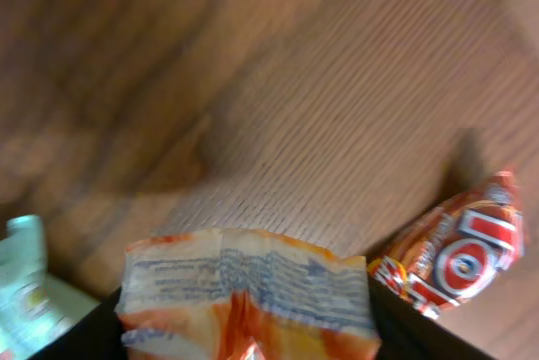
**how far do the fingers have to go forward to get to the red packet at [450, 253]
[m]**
0.073m

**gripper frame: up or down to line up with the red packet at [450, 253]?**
Down

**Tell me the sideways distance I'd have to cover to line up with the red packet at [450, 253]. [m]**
Right by 0.116m

